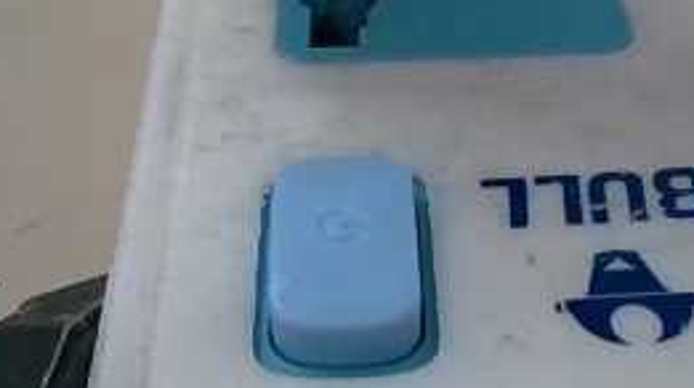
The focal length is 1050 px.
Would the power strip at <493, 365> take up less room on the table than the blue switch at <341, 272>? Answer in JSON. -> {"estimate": "no"}
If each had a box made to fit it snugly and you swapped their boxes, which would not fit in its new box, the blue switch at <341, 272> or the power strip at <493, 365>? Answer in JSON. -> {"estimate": "the power strip"}
